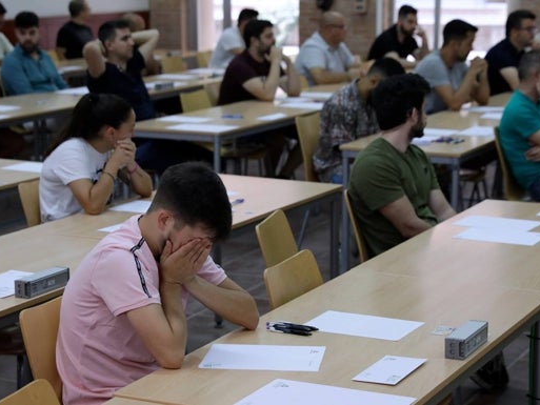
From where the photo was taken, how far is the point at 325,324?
9.97 feet

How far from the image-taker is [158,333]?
267 centimetres

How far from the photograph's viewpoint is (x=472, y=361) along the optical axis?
2726 mm

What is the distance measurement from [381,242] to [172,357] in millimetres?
1972

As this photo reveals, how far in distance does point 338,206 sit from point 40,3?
8.21 metres

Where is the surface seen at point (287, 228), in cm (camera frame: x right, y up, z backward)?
(7, -10, -400)

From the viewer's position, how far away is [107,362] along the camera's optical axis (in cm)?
277

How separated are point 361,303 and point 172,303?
2.33ft

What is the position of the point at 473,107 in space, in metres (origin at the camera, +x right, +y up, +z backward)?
(1.42, 0.66, -7.64)

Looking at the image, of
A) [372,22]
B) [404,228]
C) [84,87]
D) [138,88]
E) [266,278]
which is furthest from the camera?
[372,22]

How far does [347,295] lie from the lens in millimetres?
3343

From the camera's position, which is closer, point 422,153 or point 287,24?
point 422,153

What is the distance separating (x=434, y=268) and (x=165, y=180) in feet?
4.22

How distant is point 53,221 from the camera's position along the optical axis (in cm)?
441

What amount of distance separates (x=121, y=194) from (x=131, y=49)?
965 millimetres

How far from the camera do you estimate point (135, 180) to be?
4.78 m

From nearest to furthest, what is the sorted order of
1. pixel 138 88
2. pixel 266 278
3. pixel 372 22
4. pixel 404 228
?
pixel 266 278 < pixel 404 228 < pixel 138 88 < pixel 372 22

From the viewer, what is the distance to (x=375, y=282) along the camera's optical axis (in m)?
3.49

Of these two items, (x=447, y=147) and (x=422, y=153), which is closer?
(x=422, y=153)

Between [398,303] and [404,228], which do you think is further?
[404,228]

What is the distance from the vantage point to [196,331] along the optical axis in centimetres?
509

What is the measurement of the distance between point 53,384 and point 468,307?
1.21 m

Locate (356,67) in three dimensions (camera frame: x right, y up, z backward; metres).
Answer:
(0.77, 1.19, -9.69)
